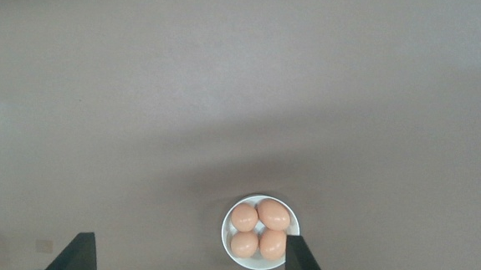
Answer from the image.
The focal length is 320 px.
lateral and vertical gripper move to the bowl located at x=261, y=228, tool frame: right: 8.8 centimeters, down: 14.9 centimeters
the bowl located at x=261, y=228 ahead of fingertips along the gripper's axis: 34.3 centimeters
